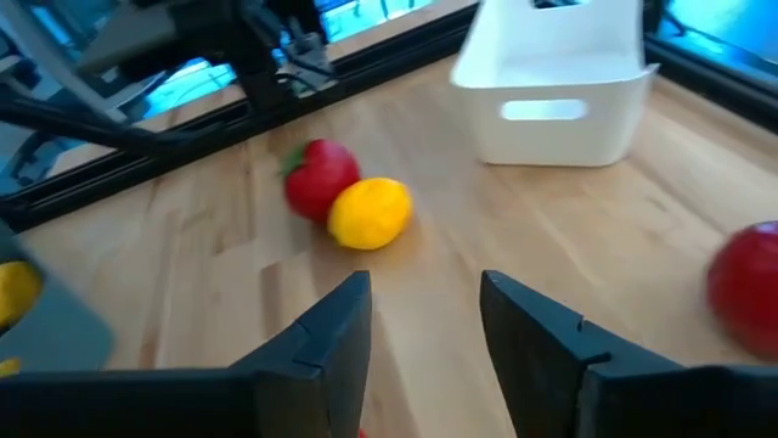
Operator: Is it the red fruit located at column 320, row 168 or the yellow fruit located at column 371, row 211 that is farther from the gripper's fingertips? Format: JSON
Robot: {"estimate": "red fruit"}
Operator: with the yellow fruit located at column 371, row 211 as reference, is the white bin located at column 539, row 62 up or down in the image
Format: JSON
Robot: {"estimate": "up"}
Operator: Move the white bin located at column 539, row 62, not the camera: which way, horizontally, gets it centred in the image? Format: JSON
Robot: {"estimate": "left"}
